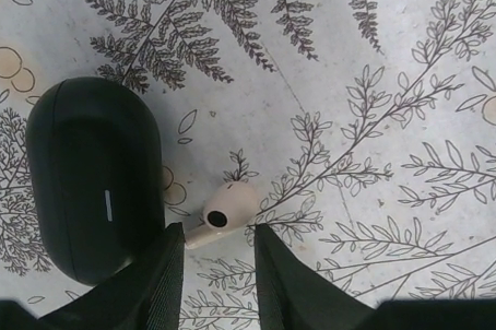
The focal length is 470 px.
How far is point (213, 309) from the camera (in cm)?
17.2
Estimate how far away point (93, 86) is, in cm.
13.0
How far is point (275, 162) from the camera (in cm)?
14.8
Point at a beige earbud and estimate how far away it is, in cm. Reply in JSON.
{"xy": [231, 208], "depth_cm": 15.2}
